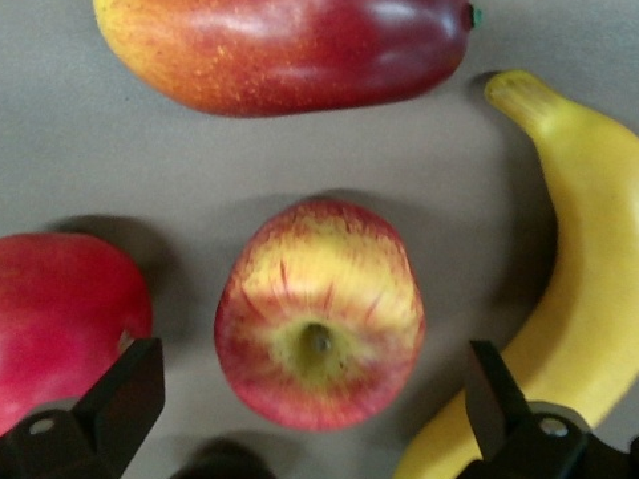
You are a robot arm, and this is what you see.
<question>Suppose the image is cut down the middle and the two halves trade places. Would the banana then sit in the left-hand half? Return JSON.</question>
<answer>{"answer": "yes"}</answer>
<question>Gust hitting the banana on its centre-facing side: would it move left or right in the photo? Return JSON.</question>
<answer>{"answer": "right"}</answer>
